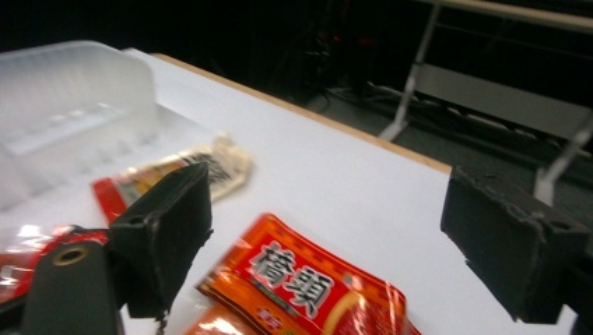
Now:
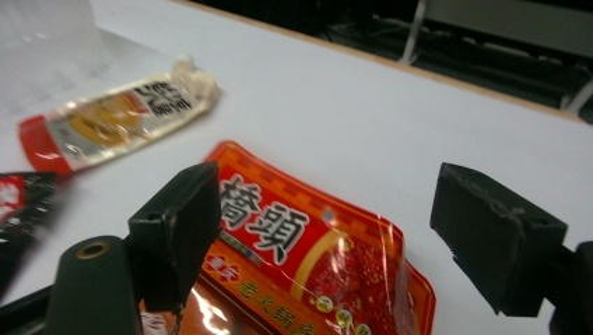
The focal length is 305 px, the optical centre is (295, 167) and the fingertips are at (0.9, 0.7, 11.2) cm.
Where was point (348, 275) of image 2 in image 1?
[365, 329]
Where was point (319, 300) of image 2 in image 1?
out of view
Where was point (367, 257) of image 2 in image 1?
[379, 315]
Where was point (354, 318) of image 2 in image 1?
out of view
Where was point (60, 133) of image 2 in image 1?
[130, 196]
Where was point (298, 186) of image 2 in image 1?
[324, 254]
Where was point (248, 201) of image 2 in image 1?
[284, 264]
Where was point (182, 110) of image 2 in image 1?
[223, 181]
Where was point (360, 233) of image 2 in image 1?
[373, 296]
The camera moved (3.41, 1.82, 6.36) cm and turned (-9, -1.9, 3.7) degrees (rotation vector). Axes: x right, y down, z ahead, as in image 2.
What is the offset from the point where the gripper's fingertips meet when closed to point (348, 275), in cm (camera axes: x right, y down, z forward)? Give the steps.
In image 1: (365, 329)
Lens distortion: small
Without the rotation = (365, 329) rotated by (9, 1.9, -3.7) degrees = (379, 268)
Disparity in x = 379 − 348 = 31 px
Pixels from centre = 379 − 295 = 84 px
Depth = (focal length × move right − pixels from centre × move ahead) ÷ disparity = (305 × 3.41 − 84 × 6.36) ÷ 31 = (1040.05 − 534.24) ÷ 31 = 505.81 ÷ 31 = 16.3 cm
Right of the camera = (x − centre x) × depth ÷ focal length = (348 − 295) × 16.3 ÷ 305 = 2.8 cm
Down from the camera = (y − centre y) × depth ÷ focal length = (275 − 167) × 16.3 ÷ 305 = 5.8 cm
Offset = (right, down, depth) − fingertips = (2.8, 5.8, 16.3) − (0.9, 0.7, 11.2) = (1.9, 5.1, 5.1) cm
Would closing now pinch that exact spot? no
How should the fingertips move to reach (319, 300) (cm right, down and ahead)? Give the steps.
In image 1: out of view, so can't triangulate
Estimated depth ≈ 15.4 cm
Right of the camera = (x − centre x) × depth ÷ focal length = (319 − 295) × 15.4 ÷ 305 = 1.2 cm
Down from the camera = (y − centre y) × depth ÷ focal length = (300 − 167) × 15.4 ÷ 305 = 6.7 cm
Offset = (right, down, depth) − fingertips = (1.2, 6.7, 15.4) − (0.9, 0.7, 11.2) = (0.3, 6.0, 4.2) cm
Would closing now pinch that exact spot? no
